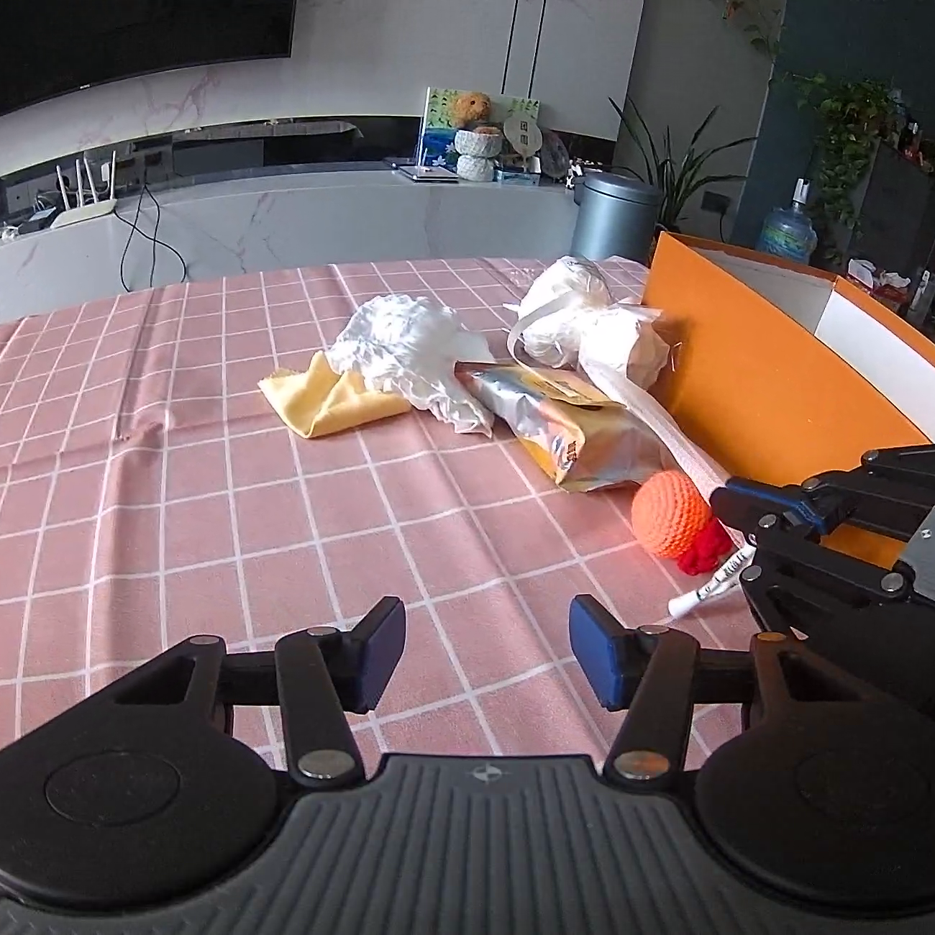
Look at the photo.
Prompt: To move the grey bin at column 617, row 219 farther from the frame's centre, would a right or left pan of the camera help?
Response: left

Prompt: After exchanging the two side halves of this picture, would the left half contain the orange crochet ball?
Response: yes

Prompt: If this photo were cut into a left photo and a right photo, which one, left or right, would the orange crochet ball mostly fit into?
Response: right

